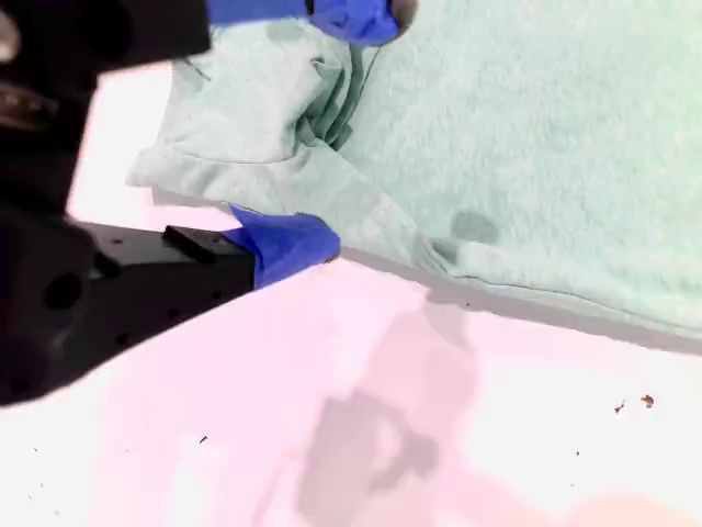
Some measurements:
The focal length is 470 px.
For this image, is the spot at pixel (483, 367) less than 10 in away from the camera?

yes

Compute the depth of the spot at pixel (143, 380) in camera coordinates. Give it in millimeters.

235 mm

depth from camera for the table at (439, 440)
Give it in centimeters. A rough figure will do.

15 cm

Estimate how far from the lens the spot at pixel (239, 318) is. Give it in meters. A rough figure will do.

0.21 m

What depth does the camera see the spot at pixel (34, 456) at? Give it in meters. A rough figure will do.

0.27 m

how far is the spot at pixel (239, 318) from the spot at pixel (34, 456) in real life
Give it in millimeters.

176 mm

